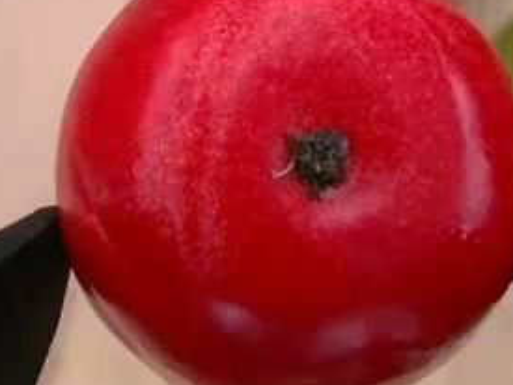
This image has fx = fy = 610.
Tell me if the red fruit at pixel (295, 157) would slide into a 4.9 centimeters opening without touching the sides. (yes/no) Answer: No
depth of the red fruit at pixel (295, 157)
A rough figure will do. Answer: 3 inches
